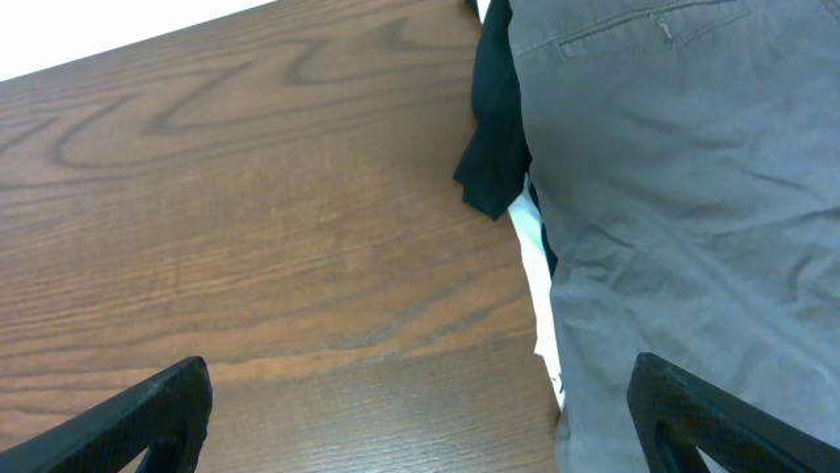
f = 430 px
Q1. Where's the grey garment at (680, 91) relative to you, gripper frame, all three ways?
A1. 0.165 m right, 0.043 m up and 0.209 m forward in the hand's frame.

